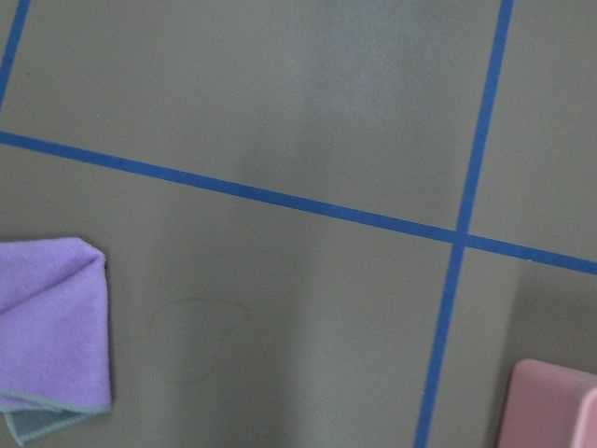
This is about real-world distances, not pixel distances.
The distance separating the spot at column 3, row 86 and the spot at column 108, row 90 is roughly 9.1cm.
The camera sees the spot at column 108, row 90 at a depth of 36.0cm.
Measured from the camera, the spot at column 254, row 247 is 35.0cm away.
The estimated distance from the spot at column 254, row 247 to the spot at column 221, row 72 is 14.8cm.
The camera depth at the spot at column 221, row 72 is 35.8cm.
